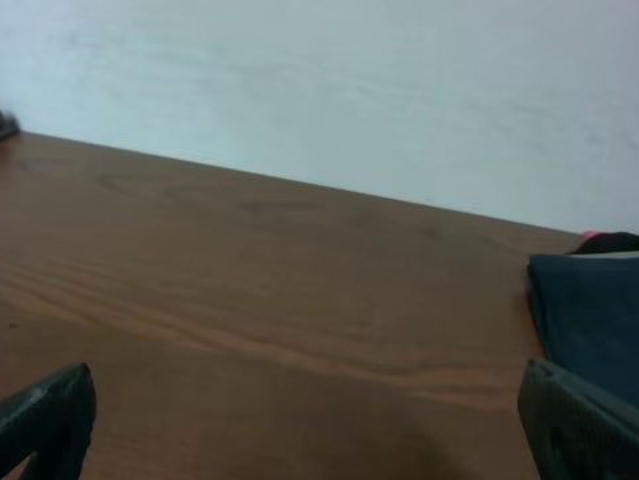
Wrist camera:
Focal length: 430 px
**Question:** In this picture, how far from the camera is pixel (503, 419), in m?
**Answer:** 0.310 m

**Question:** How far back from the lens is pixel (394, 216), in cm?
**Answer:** 55.9 cm

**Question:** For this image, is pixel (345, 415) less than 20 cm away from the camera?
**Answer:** no

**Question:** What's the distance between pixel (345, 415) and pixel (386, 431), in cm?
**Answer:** 2.9 cm

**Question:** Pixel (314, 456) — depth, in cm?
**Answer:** 26.3 cm

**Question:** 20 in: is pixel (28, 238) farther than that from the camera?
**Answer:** no

